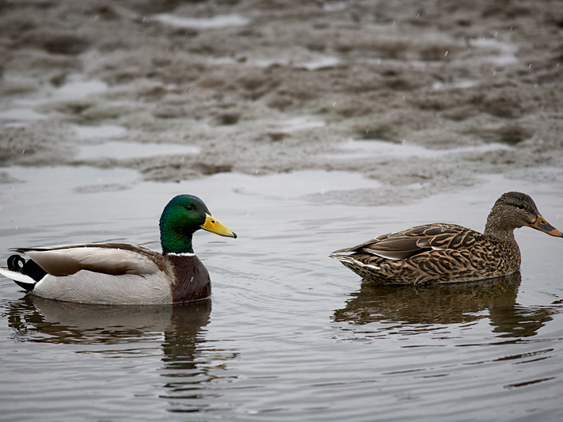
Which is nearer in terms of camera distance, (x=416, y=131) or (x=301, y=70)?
(x=416, y=131)

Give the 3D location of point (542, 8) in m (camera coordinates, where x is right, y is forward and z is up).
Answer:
(6.14, 37.20, 4.78)

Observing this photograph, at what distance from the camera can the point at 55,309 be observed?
14.2 m

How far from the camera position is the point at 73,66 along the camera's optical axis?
33127 millimetres

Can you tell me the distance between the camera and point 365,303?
46.1ft

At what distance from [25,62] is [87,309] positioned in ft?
65.1

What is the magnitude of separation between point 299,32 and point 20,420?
26.4m

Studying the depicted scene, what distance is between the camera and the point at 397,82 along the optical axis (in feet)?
94.0

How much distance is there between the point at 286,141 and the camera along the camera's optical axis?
24329mm

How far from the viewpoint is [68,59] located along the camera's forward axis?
3369 cm

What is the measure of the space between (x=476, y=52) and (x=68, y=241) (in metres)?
17.3

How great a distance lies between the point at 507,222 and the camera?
626 inches

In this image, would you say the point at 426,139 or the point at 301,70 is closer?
the point at 426,139

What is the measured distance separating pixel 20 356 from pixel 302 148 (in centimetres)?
1251

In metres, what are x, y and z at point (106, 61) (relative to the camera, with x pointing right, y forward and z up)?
(-3.71, 33.38, 3.17)

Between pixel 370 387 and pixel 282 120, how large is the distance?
16171mm

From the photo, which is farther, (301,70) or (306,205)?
(301,70)

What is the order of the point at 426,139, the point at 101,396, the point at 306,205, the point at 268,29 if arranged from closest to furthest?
the point at 101,396 → the point at 306,205 → the point at 426,139 → the point at 268,29

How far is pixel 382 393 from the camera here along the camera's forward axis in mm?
10130

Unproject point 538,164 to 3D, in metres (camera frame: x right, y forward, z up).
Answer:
(3.52, 21.60, 0.64)

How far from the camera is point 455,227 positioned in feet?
51.0

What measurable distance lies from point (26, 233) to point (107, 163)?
5.24 meters

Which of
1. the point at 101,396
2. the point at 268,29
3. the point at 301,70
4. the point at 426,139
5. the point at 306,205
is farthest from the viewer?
the point at 268,29
